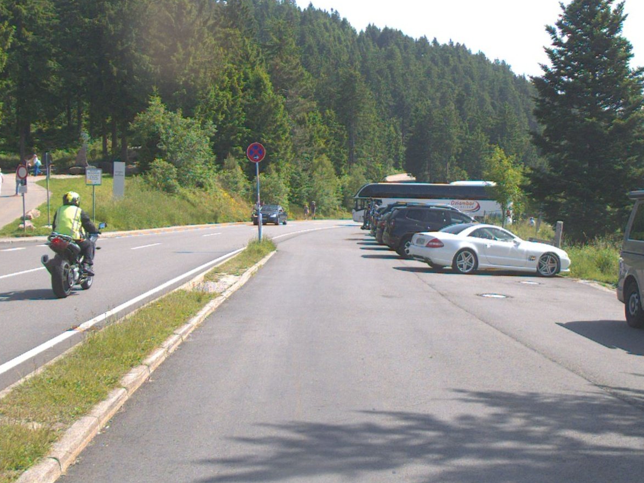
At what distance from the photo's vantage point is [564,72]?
38.6 m

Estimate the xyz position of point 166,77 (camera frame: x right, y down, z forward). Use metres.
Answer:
(-13.61, -13.67, 76.92)

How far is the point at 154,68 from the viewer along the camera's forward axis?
7582cm

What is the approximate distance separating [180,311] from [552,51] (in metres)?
30.3

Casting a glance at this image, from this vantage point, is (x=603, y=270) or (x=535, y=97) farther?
(x=535, y=97)

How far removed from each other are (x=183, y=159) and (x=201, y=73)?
10938mm

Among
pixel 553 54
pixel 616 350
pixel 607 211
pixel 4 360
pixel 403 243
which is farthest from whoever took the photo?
pixel 553 54

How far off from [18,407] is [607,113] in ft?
109

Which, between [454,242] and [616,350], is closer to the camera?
[616,350]

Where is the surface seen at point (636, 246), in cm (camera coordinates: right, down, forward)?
(478, 7, 1343)

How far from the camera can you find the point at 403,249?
27803mm

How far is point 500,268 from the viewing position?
77.8ft

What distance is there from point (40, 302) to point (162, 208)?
45.7 meters

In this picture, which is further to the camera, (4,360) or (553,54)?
(553,54)

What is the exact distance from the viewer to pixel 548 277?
23.2m

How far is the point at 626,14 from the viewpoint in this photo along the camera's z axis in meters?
36.2

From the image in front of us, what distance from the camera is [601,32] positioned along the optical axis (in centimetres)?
3681

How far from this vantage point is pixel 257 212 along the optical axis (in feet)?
252

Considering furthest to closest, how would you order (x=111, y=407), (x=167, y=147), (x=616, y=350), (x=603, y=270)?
(x=167, y=147), (x=603, y=270), (x=616, y=350), (x=111, y=407)

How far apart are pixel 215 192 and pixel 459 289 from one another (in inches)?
2413

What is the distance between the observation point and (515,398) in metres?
7.30

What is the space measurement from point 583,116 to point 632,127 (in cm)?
223

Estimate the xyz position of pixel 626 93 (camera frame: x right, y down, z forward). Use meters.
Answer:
(12.42, -5.73, 35.78)
